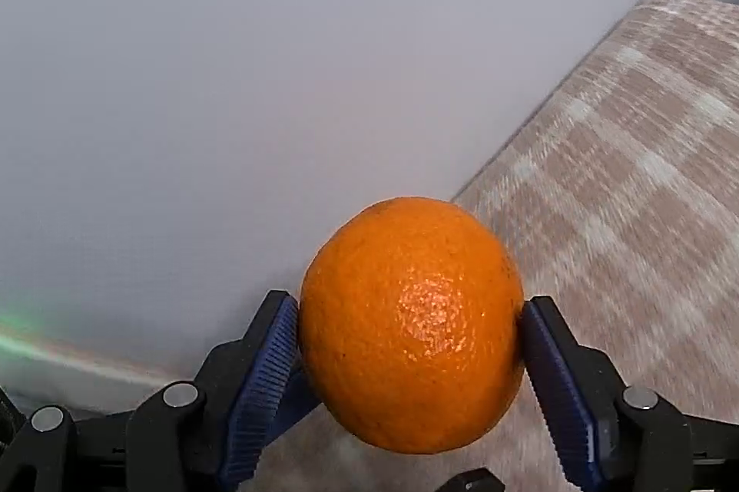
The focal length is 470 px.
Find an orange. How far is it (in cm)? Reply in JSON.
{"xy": [411, 300], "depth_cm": 10.8}
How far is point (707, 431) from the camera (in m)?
0.064
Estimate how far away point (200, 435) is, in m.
0.068
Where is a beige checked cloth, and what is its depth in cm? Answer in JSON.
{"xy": [723, 213], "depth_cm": 13.9}
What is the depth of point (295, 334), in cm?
12.1
